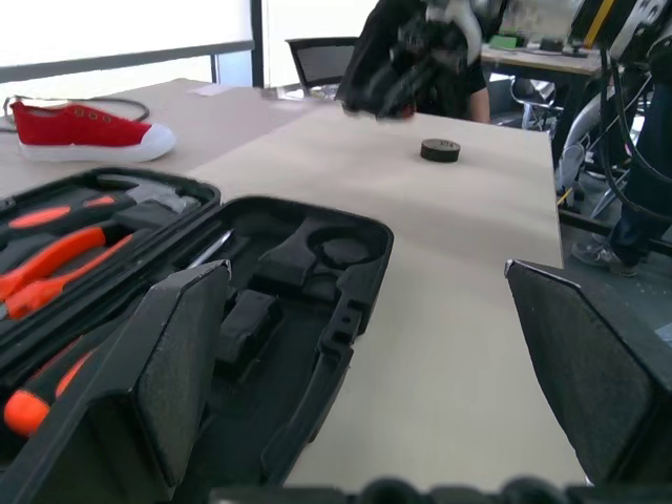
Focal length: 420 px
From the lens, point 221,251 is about 293 millimeters away.
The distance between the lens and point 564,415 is 78 millimeters.
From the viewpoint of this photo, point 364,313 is 232 millimeters away.
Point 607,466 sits 66 millimeters from the camera.
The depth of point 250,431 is 178 millimeters.
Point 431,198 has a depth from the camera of 423 millimeters.
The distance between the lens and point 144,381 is 59 millimeters.
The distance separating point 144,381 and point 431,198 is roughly 391 millimeters.
